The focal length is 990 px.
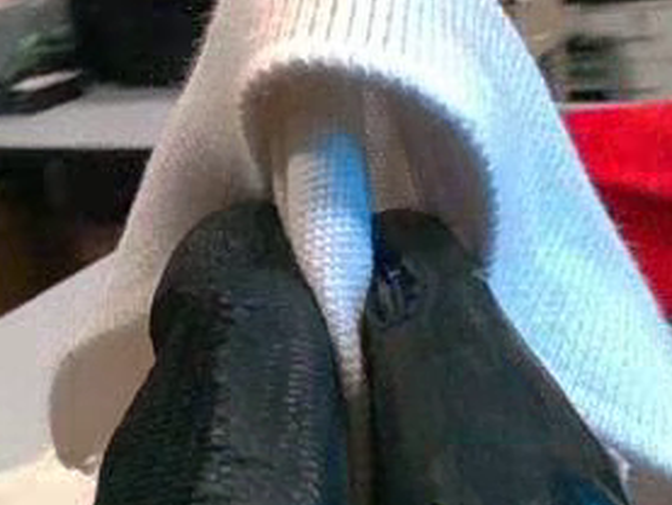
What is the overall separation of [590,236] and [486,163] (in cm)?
2.3

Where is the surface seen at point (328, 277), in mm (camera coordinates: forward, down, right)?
(77, 2, -1)

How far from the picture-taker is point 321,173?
0.08 metres

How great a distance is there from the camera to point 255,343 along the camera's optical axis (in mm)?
67

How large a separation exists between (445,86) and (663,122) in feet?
2.24

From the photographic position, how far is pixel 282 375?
6.5 cm

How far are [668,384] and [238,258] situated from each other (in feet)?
0.16

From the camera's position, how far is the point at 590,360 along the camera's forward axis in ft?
0.32

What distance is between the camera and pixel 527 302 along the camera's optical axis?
95mm

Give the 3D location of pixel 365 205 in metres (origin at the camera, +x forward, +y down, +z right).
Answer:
(0.083, -0.004, 0.002)

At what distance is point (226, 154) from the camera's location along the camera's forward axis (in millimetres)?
85

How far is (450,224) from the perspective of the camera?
9.0 centimetres

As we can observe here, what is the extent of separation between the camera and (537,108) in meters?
0.10

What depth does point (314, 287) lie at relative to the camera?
0.08m

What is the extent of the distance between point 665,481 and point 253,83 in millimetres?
55

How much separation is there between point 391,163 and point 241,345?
0.03 metres

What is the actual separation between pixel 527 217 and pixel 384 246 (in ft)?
0.06

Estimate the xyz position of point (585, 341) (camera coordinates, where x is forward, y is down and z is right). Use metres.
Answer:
(0.098, 0.008, 0.024)
